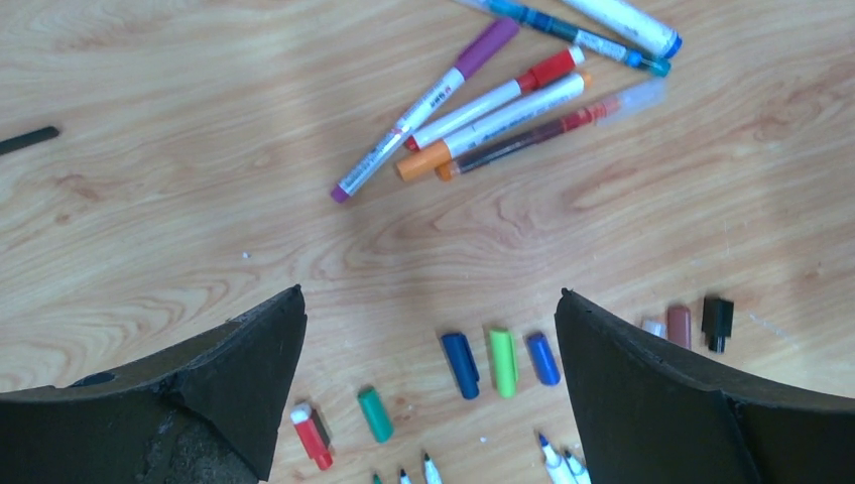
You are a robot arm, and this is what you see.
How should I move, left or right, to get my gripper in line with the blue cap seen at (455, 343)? Right.
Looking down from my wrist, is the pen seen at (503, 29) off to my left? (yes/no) No.
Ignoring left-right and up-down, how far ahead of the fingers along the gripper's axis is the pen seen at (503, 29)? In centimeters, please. About 16.6 cm.
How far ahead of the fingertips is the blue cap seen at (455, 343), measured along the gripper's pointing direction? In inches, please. About 1.4 in.
